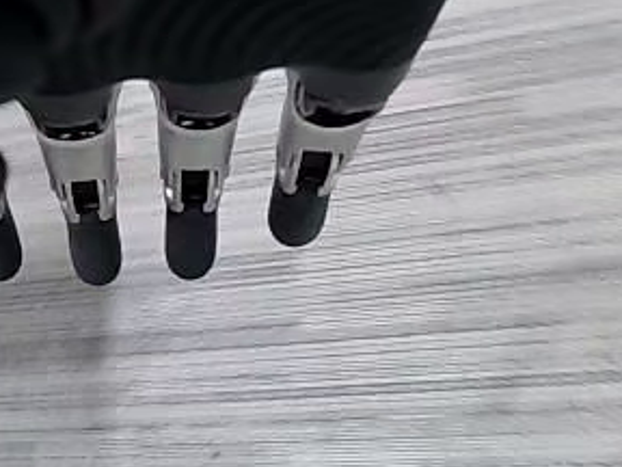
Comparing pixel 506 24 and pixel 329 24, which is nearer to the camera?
pixel 329 24

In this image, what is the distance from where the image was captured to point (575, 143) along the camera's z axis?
72.4 centimetres

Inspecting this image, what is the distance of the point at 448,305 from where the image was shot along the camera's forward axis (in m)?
0.662

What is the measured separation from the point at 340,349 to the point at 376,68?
0.556m

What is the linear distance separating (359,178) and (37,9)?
66.4 centimetres

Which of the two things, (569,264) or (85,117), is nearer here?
(85,117)

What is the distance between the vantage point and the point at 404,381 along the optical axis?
63.4 centimetres

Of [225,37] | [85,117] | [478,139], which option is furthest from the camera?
[478,139]

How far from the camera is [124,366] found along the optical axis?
64.4 cm

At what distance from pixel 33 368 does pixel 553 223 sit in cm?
50.6

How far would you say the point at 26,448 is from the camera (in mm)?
612

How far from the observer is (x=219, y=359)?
64.4 centimetres

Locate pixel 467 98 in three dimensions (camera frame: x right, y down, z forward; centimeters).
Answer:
(14.1, -12.4, 74.8)

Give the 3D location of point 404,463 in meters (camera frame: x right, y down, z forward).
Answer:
(0.081, 0.199, 0.605)

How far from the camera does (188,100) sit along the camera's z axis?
0.119 m

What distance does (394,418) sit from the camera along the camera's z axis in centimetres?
62.1

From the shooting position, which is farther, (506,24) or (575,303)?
(506,24)

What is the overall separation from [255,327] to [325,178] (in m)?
0.497

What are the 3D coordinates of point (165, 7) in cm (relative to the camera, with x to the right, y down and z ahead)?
(-1.5, -2.3, 7.4)

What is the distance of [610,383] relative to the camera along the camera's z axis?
0.632 m

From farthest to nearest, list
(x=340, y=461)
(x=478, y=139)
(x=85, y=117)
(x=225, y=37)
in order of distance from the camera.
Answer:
(x=478, y=139)
(x=340, y=461)
(x=85, y=117)
(x=225, y=37)

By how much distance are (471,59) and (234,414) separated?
417mm

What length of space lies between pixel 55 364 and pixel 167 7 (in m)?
0.638
